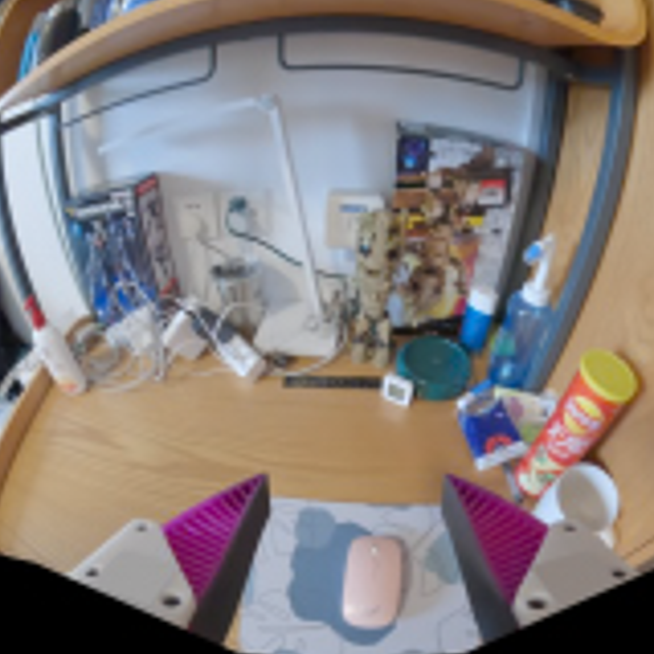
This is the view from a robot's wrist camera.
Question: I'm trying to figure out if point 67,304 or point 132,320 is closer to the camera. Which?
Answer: point 132,320

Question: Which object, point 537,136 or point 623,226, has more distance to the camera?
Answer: point 537,136

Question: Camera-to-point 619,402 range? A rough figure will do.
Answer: roughly 25 centimetres

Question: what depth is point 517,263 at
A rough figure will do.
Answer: roughly 56 centimetres

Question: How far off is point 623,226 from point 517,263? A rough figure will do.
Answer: roughly 25 centimetres

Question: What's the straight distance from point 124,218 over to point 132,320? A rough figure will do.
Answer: roughly 20 centimetres

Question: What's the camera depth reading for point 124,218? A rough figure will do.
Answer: roughly 54 centimetres

